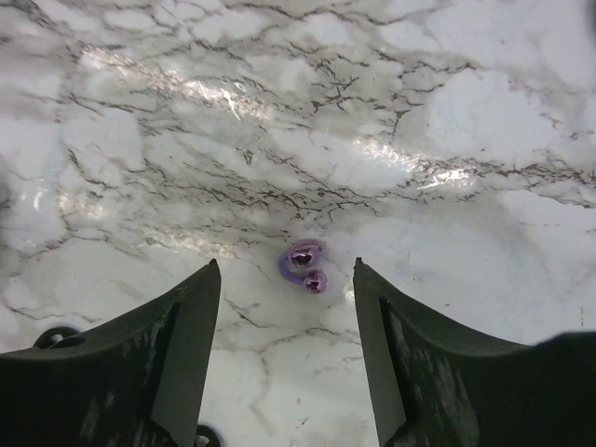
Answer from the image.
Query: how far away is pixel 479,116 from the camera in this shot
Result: ~181 millimetres
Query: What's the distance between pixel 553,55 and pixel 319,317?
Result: ~176 millimetres
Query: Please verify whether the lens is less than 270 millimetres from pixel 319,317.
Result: yes
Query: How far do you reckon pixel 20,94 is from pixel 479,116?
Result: ~231 millimetres
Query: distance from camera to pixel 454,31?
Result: ~174 millimetres
